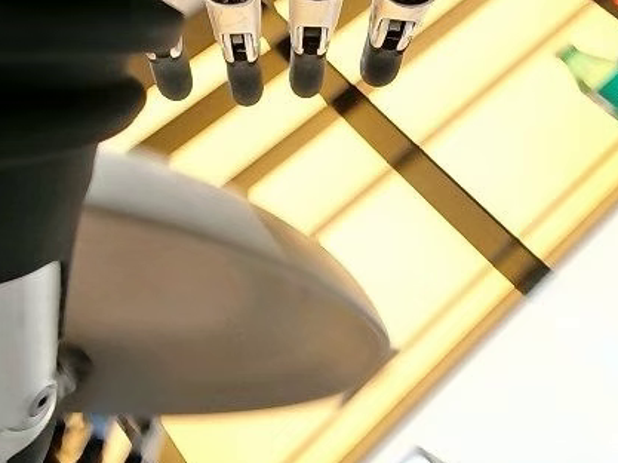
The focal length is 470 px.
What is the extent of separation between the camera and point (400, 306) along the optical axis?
0.864m

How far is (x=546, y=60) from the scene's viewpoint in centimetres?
97.1

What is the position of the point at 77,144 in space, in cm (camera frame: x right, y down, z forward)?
(-3.4, -1.3, 6.4)

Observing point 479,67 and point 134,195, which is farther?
point 479,67

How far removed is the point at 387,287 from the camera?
86.8 centimetres

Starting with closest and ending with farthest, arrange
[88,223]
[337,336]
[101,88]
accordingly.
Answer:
[101,88], [88,223], [337,336]

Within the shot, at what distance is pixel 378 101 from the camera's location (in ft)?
3.109

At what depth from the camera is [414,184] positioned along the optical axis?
0.913 metres

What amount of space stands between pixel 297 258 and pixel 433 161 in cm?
78.8

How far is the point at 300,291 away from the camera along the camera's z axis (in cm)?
19.0

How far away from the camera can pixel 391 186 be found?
2.985 ft

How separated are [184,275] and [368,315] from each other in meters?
0.088

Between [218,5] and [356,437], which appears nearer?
[218,5]

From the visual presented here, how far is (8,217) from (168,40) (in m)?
0.037

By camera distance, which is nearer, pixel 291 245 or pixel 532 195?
pixel 291 245

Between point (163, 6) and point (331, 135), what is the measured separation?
886 mm

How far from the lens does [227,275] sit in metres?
0.173

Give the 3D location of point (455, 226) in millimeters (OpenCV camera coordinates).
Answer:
(264, -10, 897)

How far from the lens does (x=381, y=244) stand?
88.4 centimetres

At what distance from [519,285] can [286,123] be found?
1.684ft

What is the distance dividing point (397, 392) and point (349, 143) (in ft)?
1.518

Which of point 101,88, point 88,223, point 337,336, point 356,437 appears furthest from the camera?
point 356,437

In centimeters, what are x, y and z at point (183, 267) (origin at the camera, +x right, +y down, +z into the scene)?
(-4.5, 1.3, 16.5)
